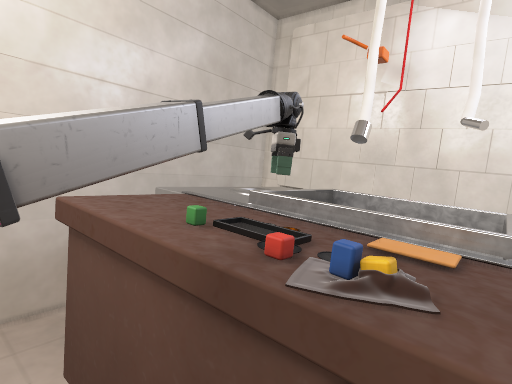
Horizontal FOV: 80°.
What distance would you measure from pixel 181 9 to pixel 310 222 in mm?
2067

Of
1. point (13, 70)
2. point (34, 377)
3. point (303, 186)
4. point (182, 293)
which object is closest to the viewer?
point (182, 293)

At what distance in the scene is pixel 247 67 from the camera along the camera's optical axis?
299.7 centimetres

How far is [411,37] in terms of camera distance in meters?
2.384

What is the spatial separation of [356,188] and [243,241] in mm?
2070

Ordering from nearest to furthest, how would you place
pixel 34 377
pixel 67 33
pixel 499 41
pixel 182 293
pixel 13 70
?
1. pixel 182 293
2. pixel 34 377
3. pixel 13 70
4. pixel 67 33
5. pixel 499 41

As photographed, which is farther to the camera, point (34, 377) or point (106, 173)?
point (34, 377)

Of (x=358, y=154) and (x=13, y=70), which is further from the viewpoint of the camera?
(x=358, y=154)

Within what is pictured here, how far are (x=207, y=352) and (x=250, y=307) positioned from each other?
0.780ft

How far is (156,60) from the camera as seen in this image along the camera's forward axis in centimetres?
225.2

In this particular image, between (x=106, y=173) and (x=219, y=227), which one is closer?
(x=106, y=173)

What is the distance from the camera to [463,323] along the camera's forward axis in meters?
0.480

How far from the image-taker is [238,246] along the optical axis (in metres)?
0.784

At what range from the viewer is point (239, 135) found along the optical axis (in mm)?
3044

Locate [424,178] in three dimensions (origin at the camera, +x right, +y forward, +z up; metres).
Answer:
(1.303, 2.340, 0.104)

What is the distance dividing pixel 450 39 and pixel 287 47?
150.9 centimetres

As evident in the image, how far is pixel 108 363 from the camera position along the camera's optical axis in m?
1.048

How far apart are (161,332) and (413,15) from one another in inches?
109.47

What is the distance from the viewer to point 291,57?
3089mm

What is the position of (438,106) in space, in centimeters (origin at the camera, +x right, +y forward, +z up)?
(137.1, 227.4, 64.2)

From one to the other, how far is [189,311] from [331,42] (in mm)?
2794

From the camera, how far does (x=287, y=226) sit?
1.099m

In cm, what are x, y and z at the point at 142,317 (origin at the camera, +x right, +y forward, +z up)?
(-33.8, 90.2, -37.4)
